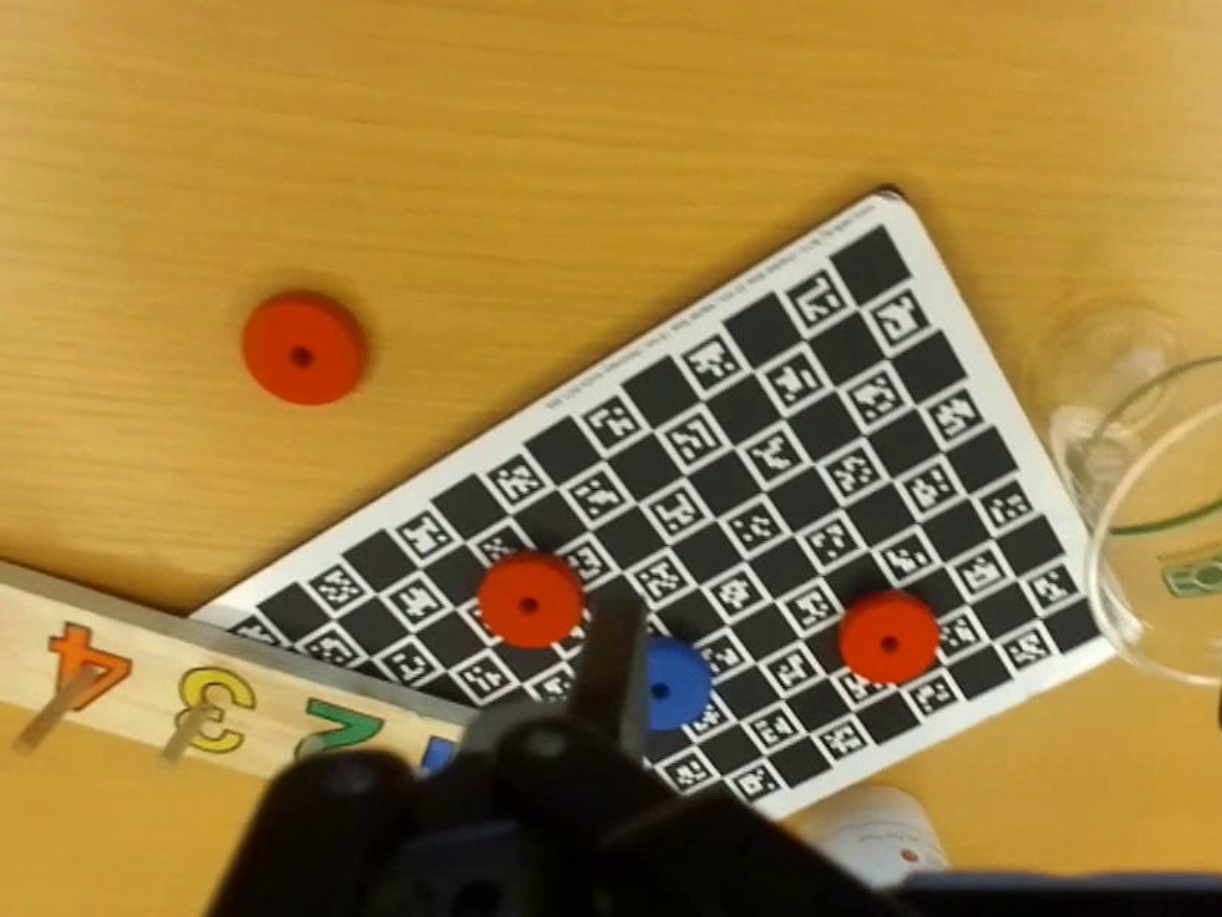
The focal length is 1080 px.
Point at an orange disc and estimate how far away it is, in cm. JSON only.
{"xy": [306, 340], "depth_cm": 34.1}
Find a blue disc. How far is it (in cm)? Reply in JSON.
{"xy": [682, 674], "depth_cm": 39.9}
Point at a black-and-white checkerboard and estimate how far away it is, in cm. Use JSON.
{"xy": [734, 464], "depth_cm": 37.3}
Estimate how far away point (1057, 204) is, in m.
0.346
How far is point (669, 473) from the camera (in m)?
0.373
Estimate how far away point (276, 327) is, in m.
0.339
